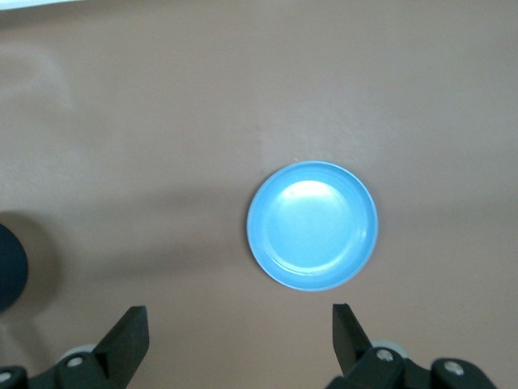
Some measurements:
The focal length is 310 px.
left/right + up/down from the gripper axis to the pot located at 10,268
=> left: 0.343 metres; down: 0.076 metres
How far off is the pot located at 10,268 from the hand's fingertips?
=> ~0.447 metres
